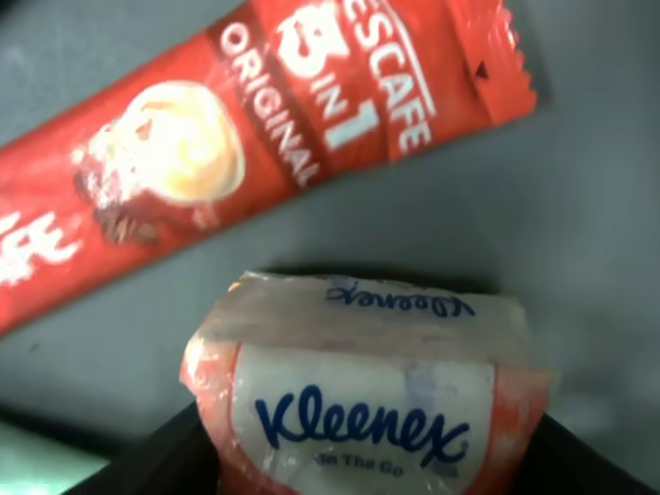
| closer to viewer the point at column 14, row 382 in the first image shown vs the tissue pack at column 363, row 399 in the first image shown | tissue pack at column 363, row 399 in the first image shown |
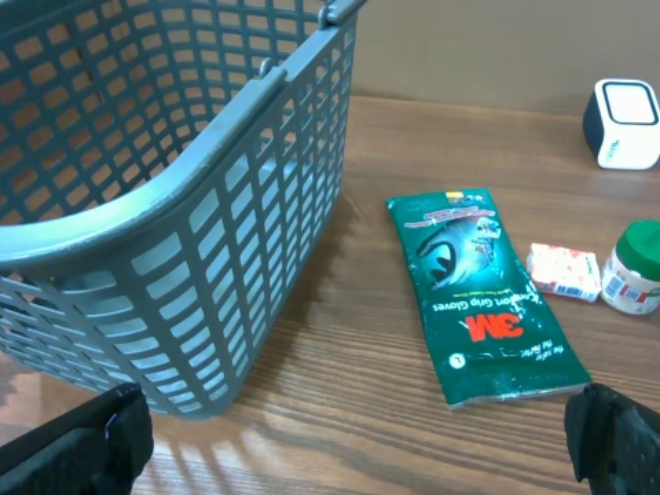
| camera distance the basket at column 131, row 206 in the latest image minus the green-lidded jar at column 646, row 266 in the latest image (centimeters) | -22.3 |
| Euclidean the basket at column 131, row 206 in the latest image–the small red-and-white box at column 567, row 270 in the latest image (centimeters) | 44.6 |
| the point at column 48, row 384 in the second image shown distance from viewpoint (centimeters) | 44.9 |
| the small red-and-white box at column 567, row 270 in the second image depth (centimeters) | 47.0 |
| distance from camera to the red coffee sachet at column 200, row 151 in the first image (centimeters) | 6.8 |
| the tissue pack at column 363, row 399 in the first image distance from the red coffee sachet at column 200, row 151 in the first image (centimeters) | 4.3 |
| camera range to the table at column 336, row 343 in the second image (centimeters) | 45.9 |
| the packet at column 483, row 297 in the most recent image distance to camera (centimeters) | 46.4 |
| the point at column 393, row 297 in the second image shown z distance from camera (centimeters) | 49.4 |
